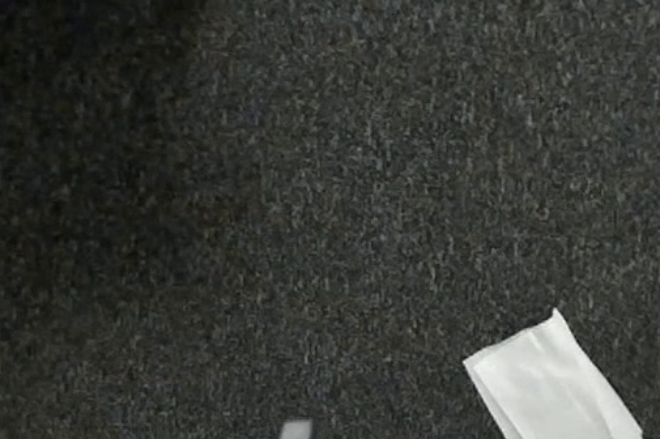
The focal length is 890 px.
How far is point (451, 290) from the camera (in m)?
1.049
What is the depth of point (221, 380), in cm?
103.3
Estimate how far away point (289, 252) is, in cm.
101.9
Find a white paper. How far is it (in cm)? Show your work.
Location: (549, 396)
Endpoints: (500, 430), (599, 371)
Size in the image = sqrt((599 - 500)^2 + (430 - 371)^2) = 115 px
Actual size: about 13.7 cm
Distance = focal length * actual size / size in the image = 890 * 13.7 / 115 = 106.0 cm
